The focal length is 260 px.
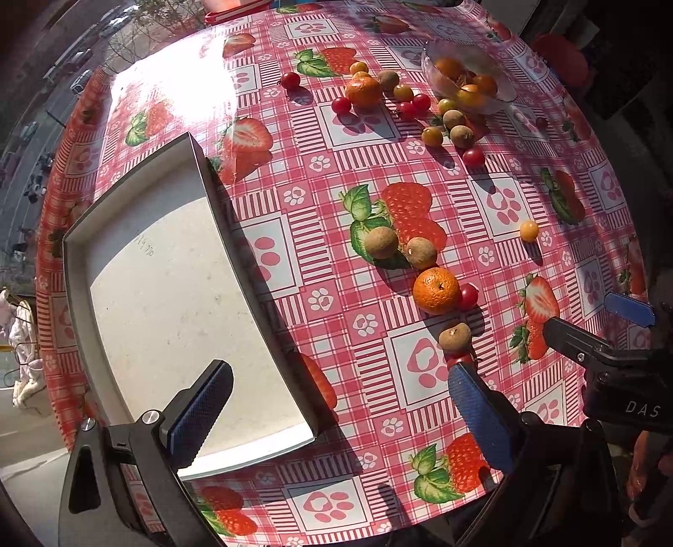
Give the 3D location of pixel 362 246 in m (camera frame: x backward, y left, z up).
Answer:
(-0.215, -0.019, 0.034)

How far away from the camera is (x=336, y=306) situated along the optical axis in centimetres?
21.0

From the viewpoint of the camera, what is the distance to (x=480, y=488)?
18.9cm

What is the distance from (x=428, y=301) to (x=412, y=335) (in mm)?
39

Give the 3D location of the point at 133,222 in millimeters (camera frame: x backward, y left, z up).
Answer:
(-206, 219, 69)

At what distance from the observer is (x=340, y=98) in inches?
8.45

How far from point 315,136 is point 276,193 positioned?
7.4 cm

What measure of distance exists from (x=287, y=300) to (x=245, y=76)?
29.3 cm

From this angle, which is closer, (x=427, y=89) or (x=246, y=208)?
(x=246, y=208)

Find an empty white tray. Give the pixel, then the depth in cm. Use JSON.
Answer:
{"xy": [168, 303], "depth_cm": 20.1}

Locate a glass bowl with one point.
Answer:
(504, 90)

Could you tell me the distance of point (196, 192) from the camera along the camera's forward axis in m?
0.212

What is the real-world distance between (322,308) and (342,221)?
75 mm

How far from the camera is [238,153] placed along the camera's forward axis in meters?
0.222

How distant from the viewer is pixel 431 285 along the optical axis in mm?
185

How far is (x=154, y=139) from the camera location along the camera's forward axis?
0.226m

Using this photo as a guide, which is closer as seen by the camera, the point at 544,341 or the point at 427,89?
the point at 544,341

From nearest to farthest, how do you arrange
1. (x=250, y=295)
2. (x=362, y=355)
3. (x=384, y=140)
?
(x=250, y=295) → (x=362, y=355) → (x=384, y=140)

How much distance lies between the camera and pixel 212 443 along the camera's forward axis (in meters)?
0.190
